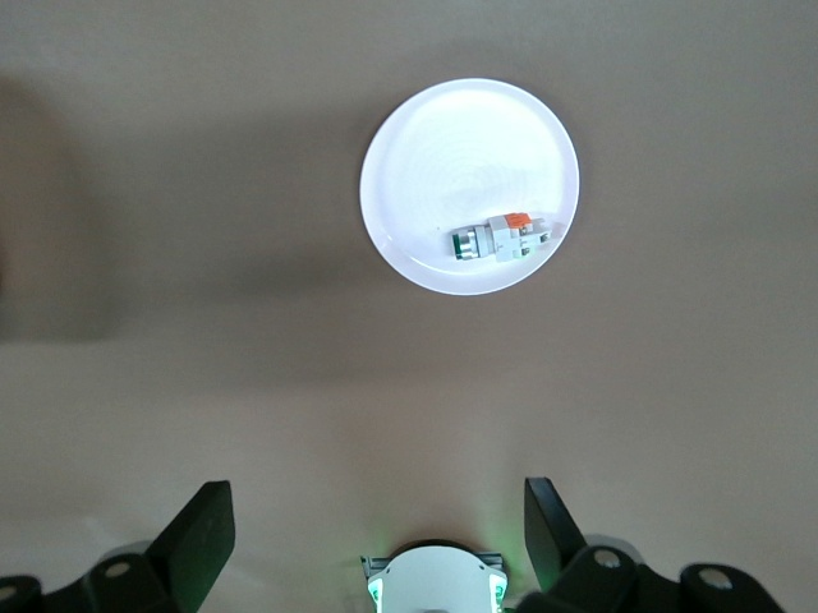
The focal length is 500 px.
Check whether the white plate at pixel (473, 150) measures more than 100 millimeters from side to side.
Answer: yes
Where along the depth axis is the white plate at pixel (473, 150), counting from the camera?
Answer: ~41.5 centimeters
